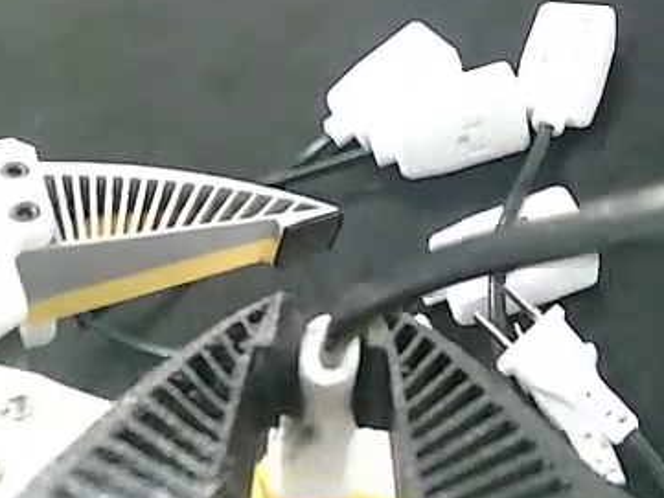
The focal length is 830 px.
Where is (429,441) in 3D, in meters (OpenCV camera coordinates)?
(0.011, 0.022, 0.096)

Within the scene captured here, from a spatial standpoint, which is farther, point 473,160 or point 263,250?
point 473,160

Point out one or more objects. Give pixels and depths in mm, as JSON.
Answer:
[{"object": "white two-prong plug", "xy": [320, 425], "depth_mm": 128}]

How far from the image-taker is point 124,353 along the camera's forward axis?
0.288 m

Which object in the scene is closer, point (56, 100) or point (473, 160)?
point (473, 160)

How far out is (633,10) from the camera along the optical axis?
30.1cm

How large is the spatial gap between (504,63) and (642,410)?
0.123 meters

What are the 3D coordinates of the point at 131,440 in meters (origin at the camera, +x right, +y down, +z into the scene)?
(-0.023, 0.021, 0.097)

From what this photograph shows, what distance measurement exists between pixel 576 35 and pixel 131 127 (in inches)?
7.04

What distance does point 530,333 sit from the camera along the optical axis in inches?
9.25

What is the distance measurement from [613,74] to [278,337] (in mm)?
216

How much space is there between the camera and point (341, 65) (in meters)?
0.329

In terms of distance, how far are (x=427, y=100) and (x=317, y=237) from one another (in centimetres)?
8.0

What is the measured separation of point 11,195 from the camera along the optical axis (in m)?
0.173

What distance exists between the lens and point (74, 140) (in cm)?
34.7

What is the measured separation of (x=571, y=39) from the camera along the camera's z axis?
0.930 ft

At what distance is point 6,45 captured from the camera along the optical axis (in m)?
0.393

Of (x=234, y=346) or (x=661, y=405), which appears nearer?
(x=234, y=346)
